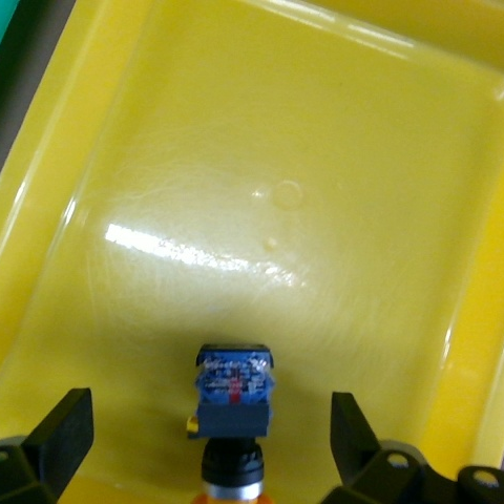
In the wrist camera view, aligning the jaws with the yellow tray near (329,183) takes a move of 5.9 centimetres to the right and 9.1 centimetres up.
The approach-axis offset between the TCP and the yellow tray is 7.1 centimetres.
